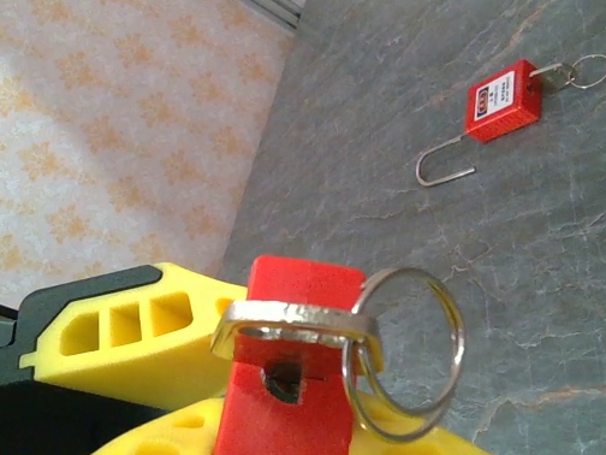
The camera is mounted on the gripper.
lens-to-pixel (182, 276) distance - 11.9 centimetres
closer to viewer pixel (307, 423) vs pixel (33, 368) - pixel (307, 423)
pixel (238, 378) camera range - 7.1 centimetres
